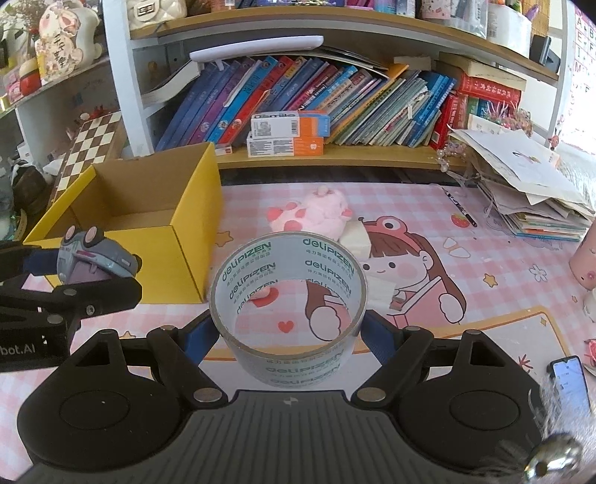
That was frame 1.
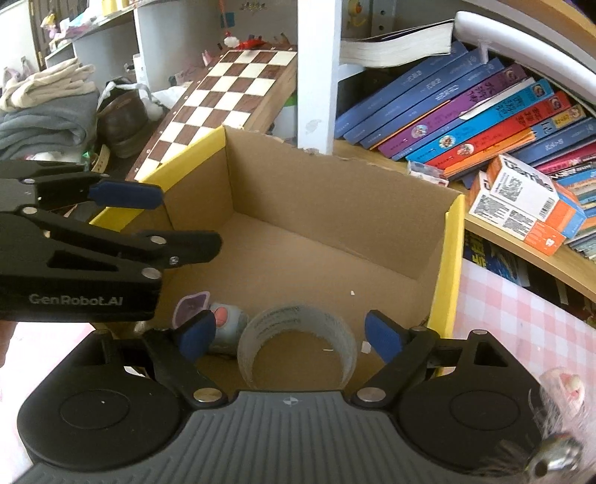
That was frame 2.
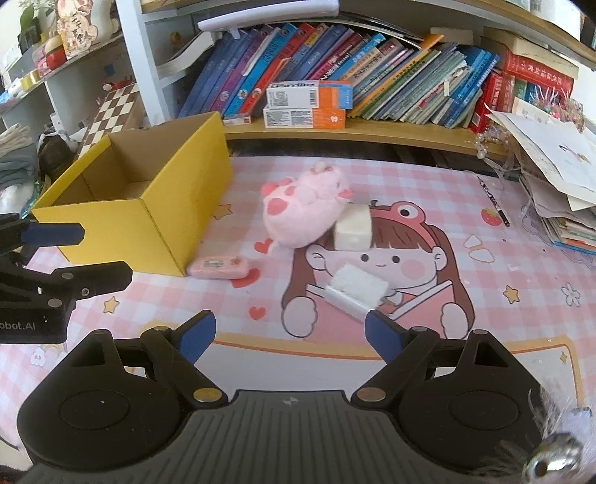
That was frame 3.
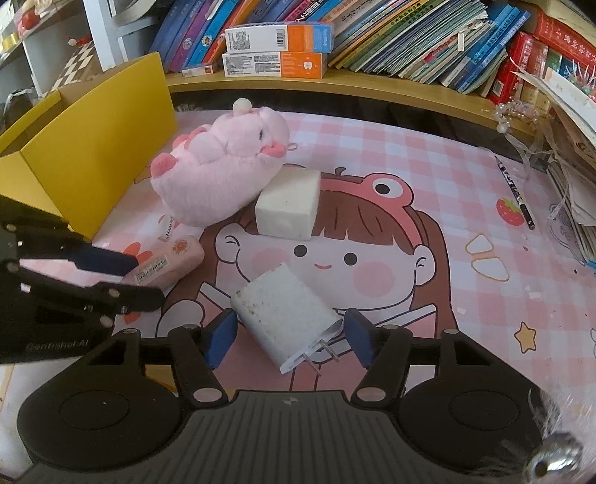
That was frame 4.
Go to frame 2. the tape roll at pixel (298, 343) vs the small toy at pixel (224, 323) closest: The small toy
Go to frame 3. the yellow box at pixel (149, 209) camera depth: 0.238 m
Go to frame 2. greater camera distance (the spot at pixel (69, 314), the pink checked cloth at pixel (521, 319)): The pink checked cloth at pixel (521, 319)
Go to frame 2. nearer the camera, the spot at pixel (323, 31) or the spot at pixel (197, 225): The spot at pixel (323, 31)
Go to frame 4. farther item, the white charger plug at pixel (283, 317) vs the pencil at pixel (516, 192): The pencil
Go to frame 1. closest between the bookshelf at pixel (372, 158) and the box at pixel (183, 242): The box
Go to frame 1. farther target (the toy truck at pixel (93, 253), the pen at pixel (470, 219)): The pen
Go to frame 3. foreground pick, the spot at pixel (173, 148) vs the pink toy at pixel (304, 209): The pink toy at pixel (304, 209)
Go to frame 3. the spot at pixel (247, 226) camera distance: 0.361 m
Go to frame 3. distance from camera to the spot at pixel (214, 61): 0.441 m
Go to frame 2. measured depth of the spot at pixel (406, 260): 0.263 m
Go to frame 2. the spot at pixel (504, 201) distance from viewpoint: 0.247 m
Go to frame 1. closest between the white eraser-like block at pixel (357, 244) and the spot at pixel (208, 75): The white eraser-like block at pixel (357, 244)
